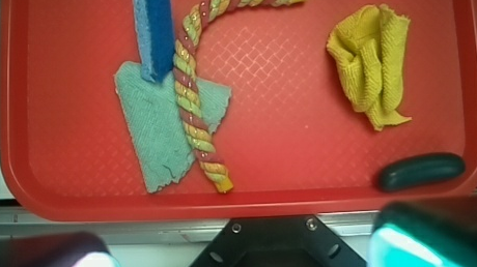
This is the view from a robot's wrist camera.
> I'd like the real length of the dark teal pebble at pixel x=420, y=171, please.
The object referred to as the dark teal pebble at pixel x=420, y=171 is roughly 7.5 centimeters long.
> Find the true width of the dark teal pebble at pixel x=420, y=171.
The real width of the dark teal pebble at pixel x=420, y=171 is roughly 2.4 centimeters.
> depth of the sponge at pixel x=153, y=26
The camera sees the sponge at pixel x=153, y=26 at a depth of 25.2 centimeters.
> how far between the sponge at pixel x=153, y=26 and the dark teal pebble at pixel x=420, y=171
The distance separating the sponge at pixel x=153, y=26 and the dark teal pebble at pixel x=420, y=171 is roughly 23.6 centimeters.
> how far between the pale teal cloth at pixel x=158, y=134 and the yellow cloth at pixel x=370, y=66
The estimated distance from the yellow cloth at pixel x=370, y=66 to the pale teal cloth at pixel x=158, y=134 is 17.0 centimeters.
